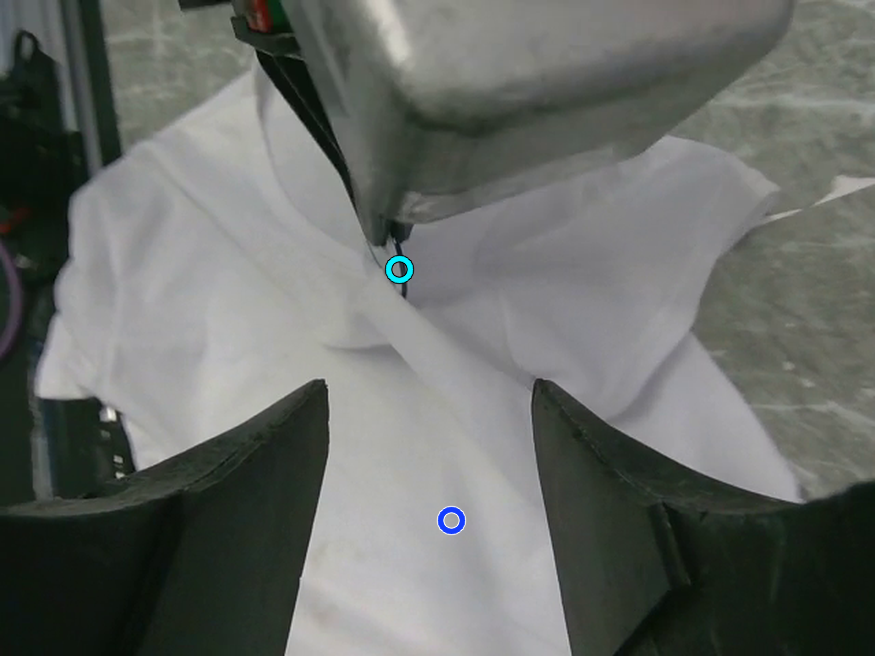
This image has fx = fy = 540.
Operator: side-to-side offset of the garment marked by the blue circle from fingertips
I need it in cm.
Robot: Right: 0.7 cm
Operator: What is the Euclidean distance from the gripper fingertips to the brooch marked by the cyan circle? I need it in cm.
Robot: 7.2 cm
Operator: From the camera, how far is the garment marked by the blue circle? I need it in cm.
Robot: 28.4 cm
